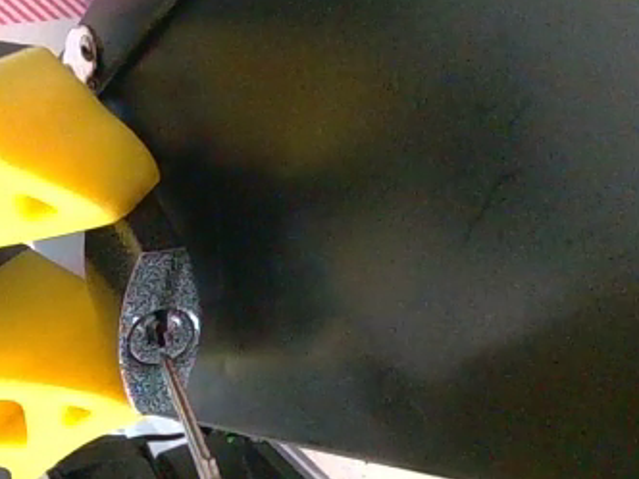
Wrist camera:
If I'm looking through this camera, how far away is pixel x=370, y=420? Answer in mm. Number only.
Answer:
102
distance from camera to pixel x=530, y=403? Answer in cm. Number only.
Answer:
7.5
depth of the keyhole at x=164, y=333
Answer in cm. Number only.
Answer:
11.5
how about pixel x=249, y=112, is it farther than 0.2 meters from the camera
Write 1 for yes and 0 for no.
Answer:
0
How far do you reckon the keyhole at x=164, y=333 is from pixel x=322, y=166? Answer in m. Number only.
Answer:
0.040
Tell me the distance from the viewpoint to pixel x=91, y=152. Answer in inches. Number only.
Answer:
4.6
